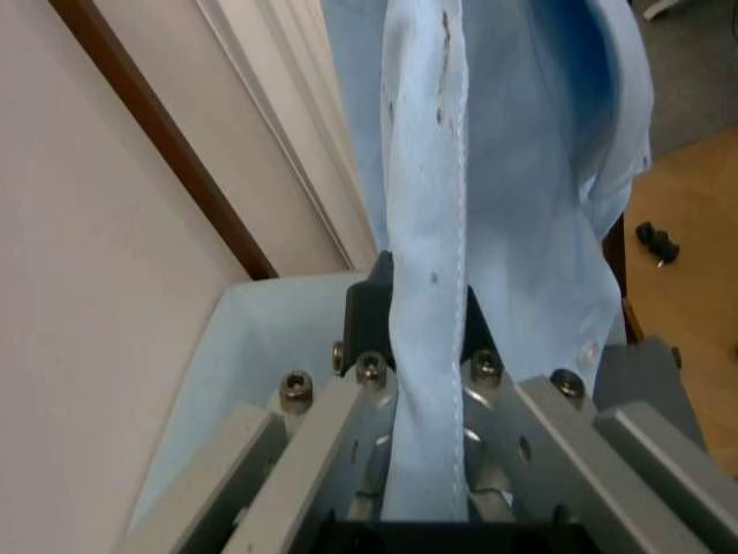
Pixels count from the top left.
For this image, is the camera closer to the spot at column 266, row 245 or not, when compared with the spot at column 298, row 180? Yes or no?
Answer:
yes
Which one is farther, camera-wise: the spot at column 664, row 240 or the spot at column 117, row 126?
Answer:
spot at column 664, row 240
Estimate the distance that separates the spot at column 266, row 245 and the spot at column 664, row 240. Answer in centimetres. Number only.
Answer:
116.3
